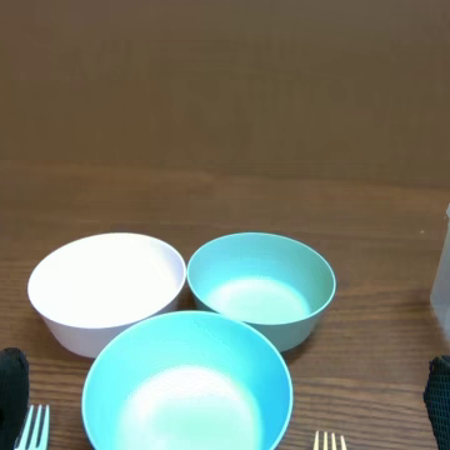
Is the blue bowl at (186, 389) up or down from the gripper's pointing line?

down

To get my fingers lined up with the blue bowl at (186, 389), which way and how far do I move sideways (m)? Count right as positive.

-0.030

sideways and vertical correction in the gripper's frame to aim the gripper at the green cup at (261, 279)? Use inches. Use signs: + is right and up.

1.1, -5.6

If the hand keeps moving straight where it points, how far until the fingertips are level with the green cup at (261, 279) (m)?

0.254

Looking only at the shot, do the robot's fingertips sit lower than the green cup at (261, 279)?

yes

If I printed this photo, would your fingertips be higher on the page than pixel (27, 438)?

yes

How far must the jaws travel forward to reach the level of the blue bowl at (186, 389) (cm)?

13.0

